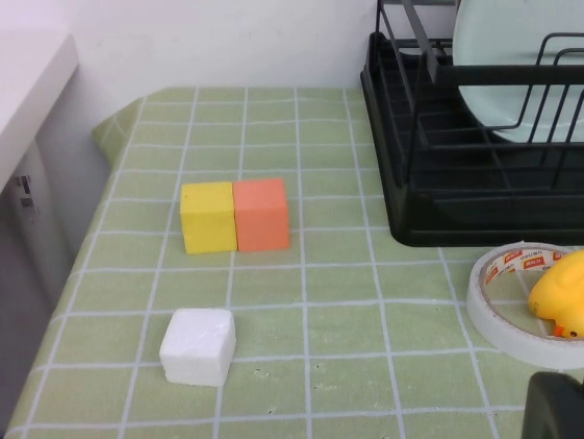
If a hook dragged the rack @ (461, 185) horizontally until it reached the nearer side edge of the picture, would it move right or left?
Right.
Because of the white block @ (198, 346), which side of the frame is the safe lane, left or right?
Right.
